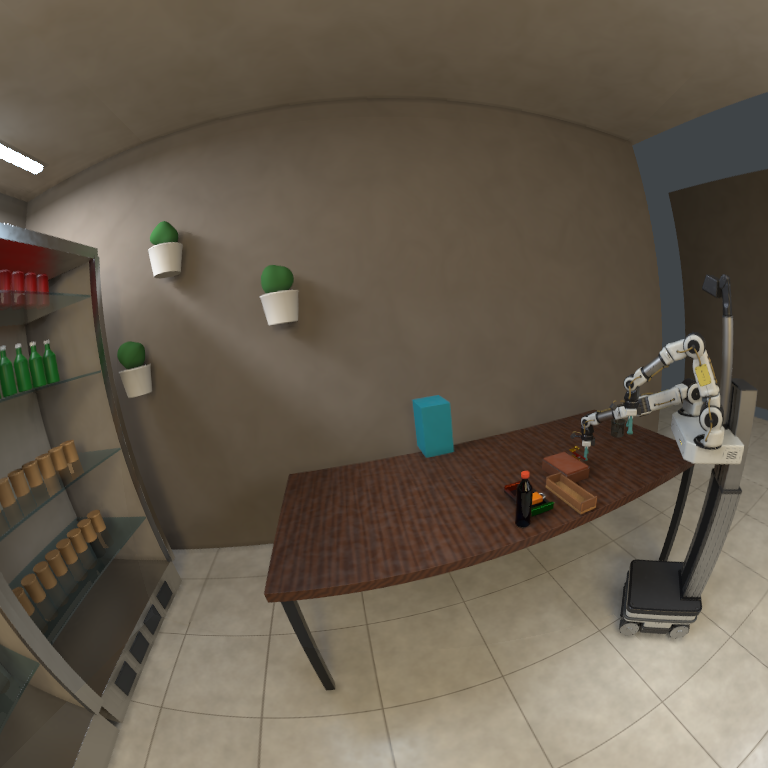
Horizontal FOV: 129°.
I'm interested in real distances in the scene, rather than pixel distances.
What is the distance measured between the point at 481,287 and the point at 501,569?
2045mm

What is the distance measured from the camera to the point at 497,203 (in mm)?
2360

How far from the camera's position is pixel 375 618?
171.0cm

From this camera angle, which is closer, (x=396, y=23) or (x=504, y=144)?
(x=396, y=23)

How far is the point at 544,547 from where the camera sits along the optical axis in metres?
2.065

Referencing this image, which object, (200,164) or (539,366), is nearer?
(200,164)

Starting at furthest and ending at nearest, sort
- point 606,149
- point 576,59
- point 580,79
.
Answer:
point 606,149 → point 580,79 → point 576,59

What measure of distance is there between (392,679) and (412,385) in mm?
1941

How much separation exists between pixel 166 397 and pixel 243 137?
207.9 cm

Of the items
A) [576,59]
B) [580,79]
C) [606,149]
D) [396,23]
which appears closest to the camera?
[396,23]

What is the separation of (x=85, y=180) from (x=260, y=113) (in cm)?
165.9

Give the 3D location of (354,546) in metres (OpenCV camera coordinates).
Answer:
(-0.119, 0.653, 1.260)

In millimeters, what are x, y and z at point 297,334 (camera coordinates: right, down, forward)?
(-605, -346, 2313)

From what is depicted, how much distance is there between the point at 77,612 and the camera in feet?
4.084

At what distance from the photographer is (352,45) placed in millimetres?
1378

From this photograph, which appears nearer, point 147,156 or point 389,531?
point 389,531

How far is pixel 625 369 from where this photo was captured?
2.844 m

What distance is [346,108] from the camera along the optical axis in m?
2.038

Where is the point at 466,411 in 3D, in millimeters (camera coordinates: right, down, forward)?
(649, 216, 2619)

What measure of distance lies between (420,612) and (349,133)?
3324mm

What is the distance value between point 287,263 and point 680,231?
640.9 cm

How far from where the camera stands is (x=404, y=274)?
2356 millimetres

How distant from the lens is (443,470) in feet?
5.987
